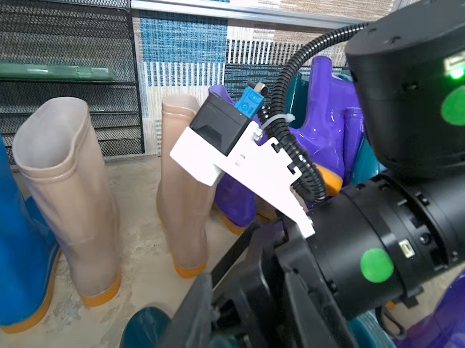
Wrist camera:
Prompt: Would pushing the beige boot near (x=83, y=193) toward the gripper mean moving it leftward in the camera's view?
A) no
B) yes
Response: A

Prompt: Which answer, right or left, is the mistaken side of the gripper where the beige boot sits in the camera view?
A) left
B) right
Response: B

